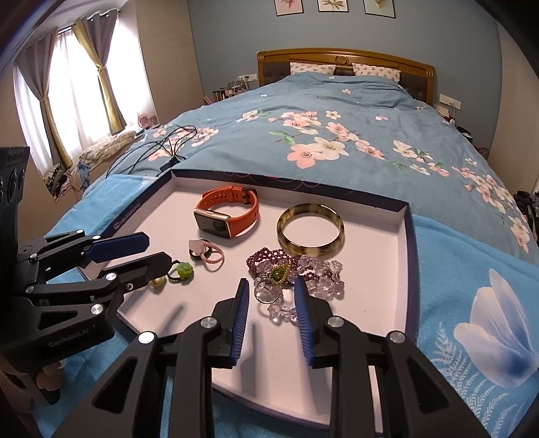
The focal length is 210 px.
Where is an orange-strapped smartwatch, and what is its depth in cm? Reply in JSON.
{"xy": [214, 222], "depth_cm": 18.7}
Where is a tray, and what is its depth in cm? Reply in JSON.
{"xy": [272, 377], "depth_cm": 10.9}
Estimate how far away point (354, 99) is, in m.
1.025
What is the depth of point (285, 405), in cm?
9.4
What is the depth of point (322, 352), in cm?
6.5
